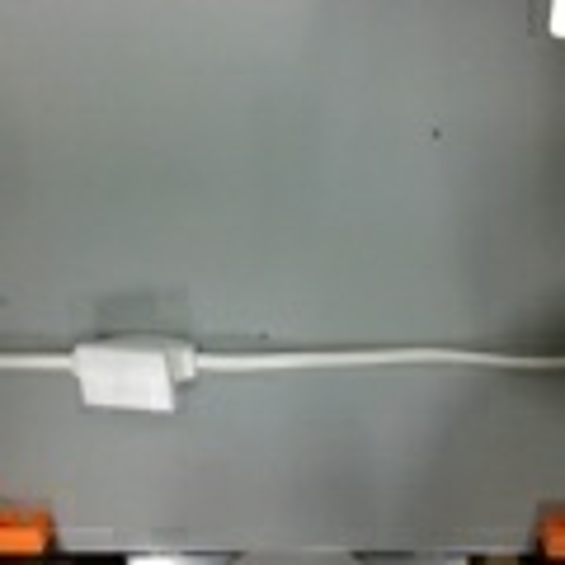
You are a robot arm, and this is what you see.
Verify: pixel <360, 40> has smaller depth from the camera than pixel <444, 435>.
Yes
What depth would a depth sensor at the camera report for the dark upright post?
Not in view
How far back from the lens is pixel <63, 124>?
31 centimetres
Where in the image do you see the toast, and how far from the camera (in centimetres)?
Not found
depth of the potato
Not in view
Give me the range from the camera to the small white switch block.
32 centimetres
